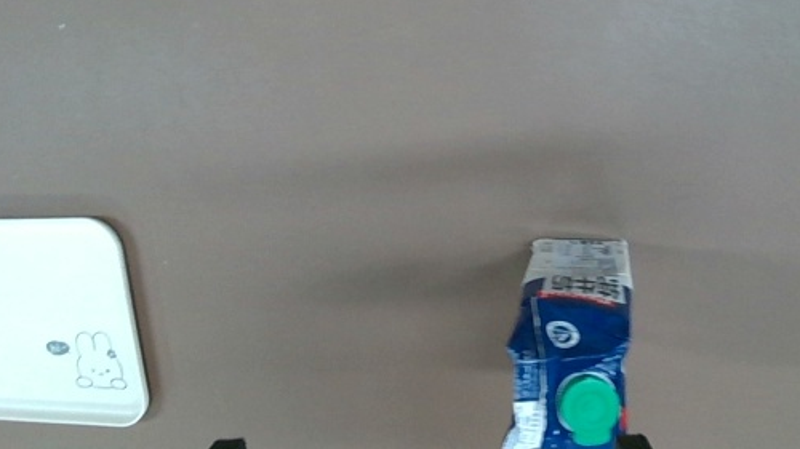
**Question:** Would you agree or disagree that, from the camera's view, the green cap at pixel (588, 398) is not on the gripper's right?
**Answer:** disagree

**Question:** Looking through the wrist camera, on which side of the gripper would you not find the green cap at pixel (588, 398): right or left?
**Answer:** left

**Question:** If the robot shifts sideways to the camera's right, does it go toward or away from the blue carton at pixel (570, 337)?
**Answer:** toward

